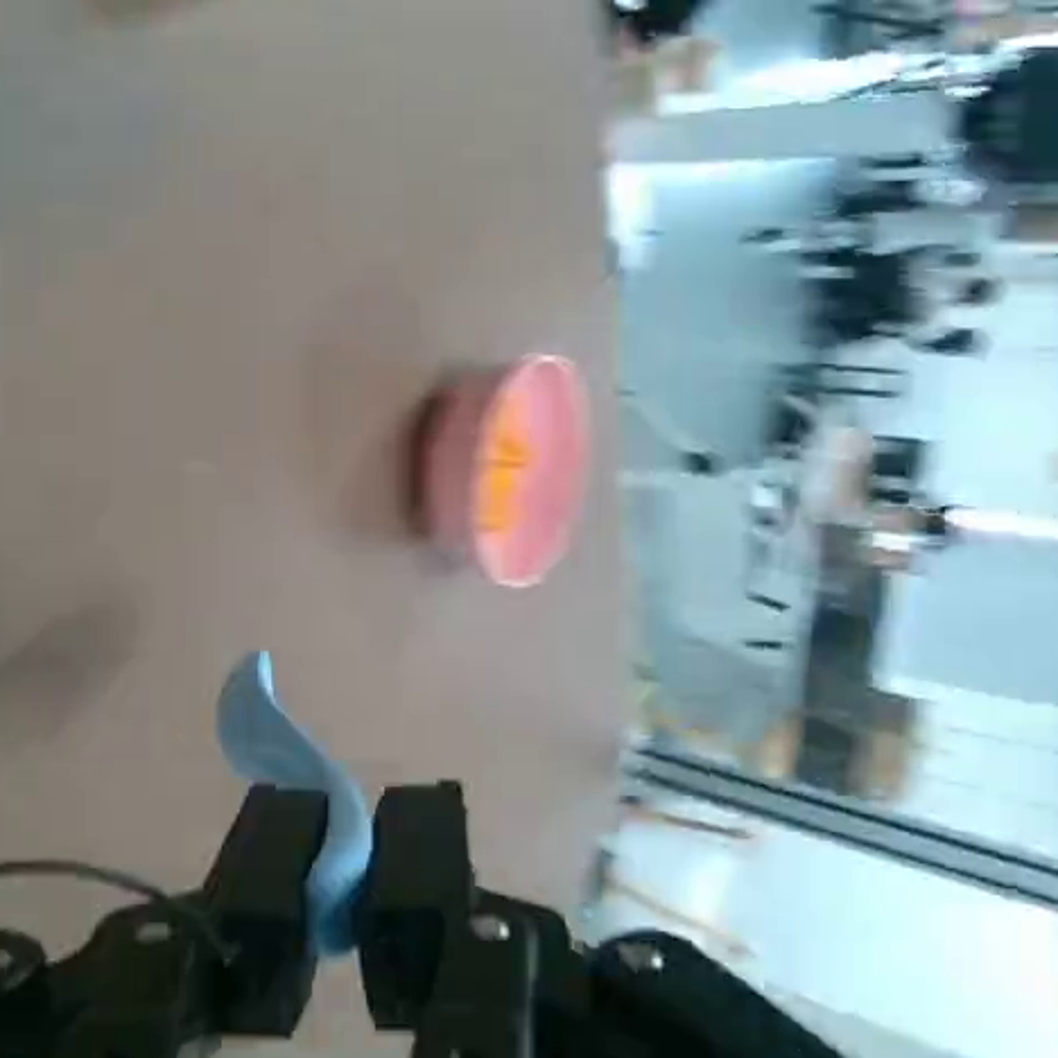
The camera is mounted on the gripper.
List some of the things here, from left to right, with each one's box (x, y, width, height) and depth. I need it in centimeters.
1. pink bowl: [423, 355, 167, 233]; 54.5 cm
2. orange object: [475, 396, 56, 138]; 54.7 cm

